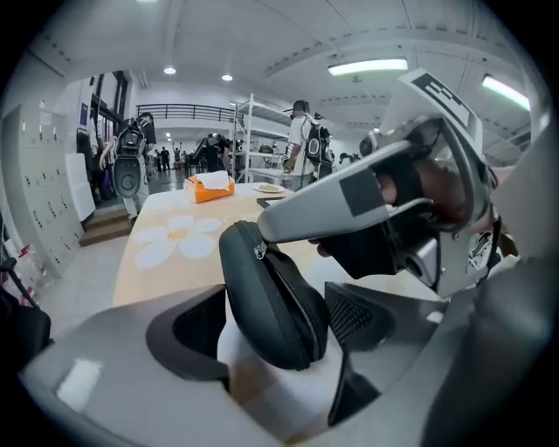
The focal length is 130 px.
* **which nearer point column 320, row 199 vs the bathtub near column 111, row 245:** not visible
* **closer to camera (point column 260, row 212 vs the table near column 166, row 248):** the table near column 166, row 248
